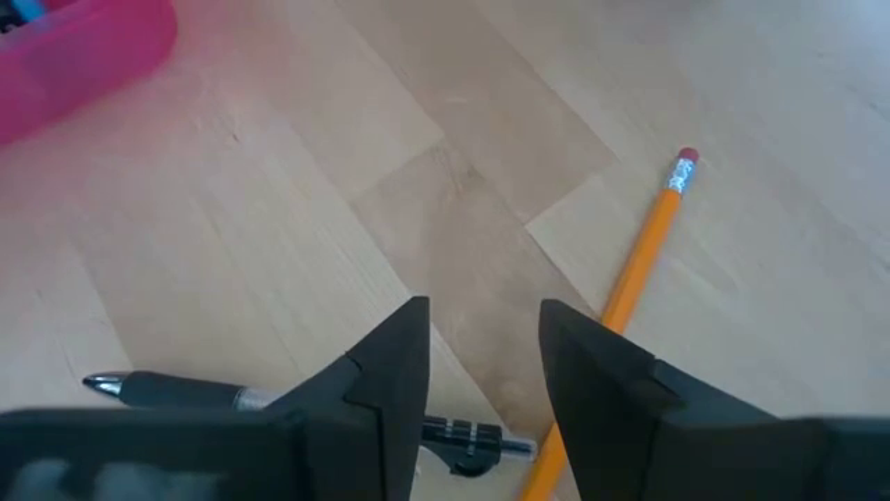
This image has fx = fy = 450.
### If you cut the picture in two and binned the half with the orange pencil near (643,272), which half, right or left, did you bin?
Right

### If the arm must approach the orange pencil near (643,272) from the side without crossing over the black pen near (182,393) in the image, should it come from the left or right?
Right

